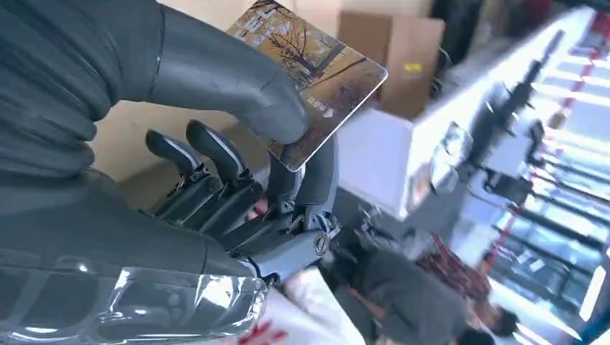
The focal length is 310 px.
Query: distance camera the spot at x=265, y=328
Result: 29.6 inches
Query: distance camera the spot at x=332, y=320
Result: 31.0 inches
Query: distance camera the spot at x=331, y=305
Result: 32.2 inches
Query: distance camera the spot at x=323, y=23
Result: 25.0 inches
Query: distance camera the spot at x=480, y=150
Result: 33.6 inches
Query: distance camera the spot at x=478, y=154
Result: 33.7 inches
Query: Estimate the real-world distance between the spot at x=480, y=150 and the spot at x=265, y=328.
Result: 28.9 inches
